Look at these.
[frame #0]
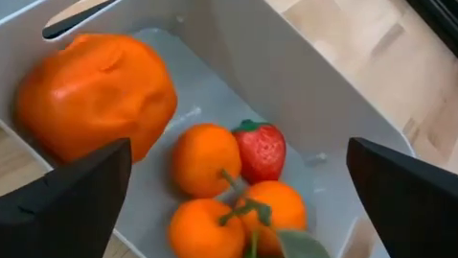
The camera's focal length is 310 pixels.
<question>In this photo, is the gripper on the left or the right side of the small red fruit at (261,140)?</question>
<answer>Left</answer>
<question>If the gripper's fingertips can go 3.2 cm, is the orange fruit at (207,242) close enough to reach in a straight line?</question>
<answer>No</answer>
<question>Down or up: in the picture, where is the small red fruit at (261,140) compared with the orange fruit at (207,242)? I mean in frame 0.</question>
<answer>Up</answer>
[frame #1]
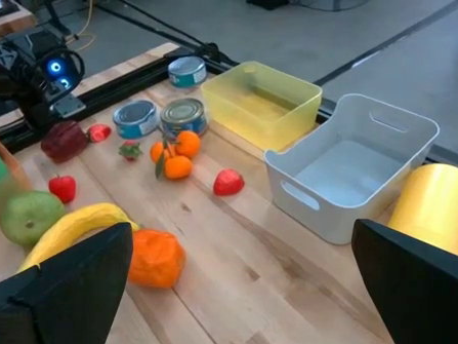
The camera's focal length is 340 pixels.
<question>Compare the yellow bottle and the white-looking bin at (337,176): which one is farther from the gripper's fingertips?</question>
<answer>The white-looking bin</answer>
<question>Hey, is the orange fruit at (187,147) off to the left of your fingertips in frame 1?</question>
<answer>Yes</answer>
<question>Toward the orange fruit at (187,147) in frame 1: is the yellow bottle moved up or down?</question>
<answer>Up</answer>
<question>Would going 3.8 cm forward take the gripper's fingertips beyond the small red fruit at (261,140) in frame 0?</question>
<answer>No</answer>
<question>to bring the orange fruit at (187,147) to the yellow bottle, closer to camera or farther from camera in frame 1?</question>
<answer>Closer</answer>
